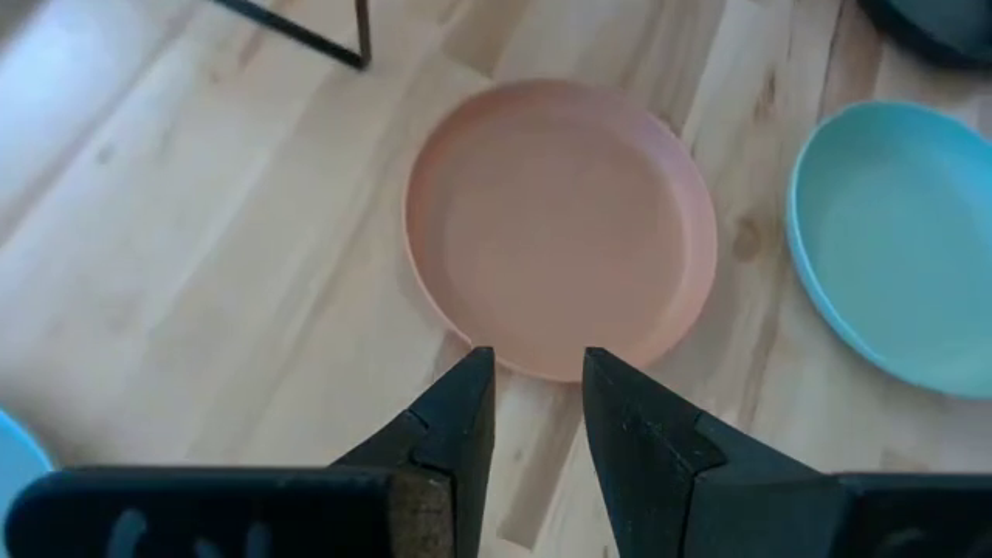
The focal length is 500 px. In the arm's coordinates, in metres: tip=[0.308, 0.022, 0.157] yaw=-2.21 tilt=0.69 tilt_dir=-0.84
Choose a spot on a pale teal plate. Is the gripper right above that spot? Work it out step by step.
Pale teal plate: pixel (890, 191)
Going straight down, the gripper lands at: (469, 420)
Error right in the picture ~ 0.302 m
Error up in the picture ~ 0.161 m
Picture right, in the arm's axes = (cos(yaw), sin(yaw)) = (cos(-2.21), sin(-2.21)) = (-0.597, -0.803)
Picture up, in the arm's axes = (-sin(yaw), cos(yaw)) = (0.803, -0.597)
Move = error right * picture right + error up * picture up = 0.302 * (-0.597, -0.803) + 0.161 * (0.803, -0.597) = (-0.051, -0.339) m
New position = tip + move = (0.308, 0.022) + (-0.051, -0.339) = (0.257, -0.317) m
Length of the move = sqrt((-0.051)**2 + (-0.339)**2) = 0.343 m
Lined up (within 0.02 m)? 0.343 >= 0.02, so no
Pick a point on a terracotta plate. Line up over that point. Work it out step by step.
Terracotta plate: pixel (563, 223)
Going straight down, the gripper lands at: (469, 420)
Error right in the picture ~ 0.056 m
Error up in the picture ~ 0.118 m
Picture right, in the arm's axes = (cos(yaw), sin(yaw)) = (cos(-2.21), sin(-2.21)) = (-0.597, -0.803)
Picture up, in the arm's axes = (-sin(yaw), cos(yaw)) = (0.803, -0.597)
Move = error right * picture right + error up * picture up = 0.056 * (-0.597, -0.803) + 0.118 * (0.803, -0.597) = (0.061, -0.115) m
New position = tip + move = (0.308, 0.022) + (0.061, -0.115) = (0.369, -0.093) m
Length of the move = sqrt(0.061**2 + (-0.115)**2) = 0.130 m
Already lined up (within 0.02 m)? 0.130 >= 0.02, so no
